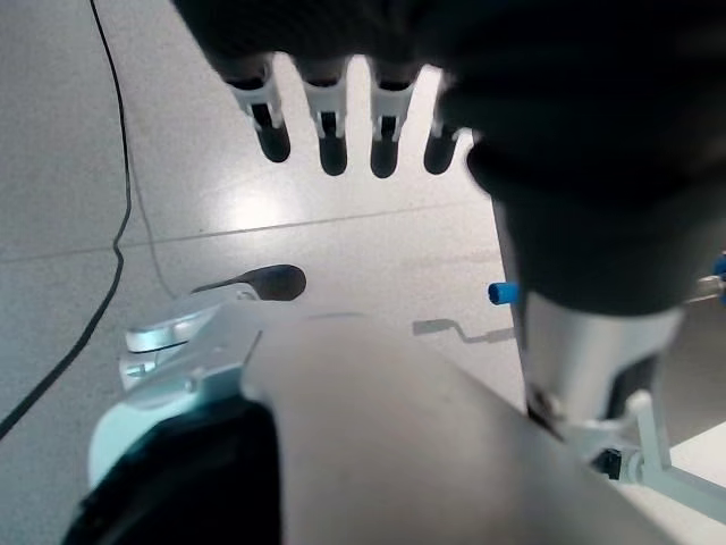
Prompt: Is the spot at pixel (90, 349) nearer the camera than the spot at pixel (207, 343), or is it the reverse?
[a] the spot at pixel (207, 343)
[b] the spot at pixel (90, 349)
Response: a

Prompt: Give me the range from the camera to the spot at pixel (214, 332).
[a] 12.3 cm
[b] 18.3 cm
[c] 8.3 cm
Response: b

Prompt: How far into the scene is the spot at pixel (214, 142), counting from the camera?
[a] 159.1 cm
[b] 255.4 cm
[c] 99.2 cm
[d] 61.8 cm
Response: d

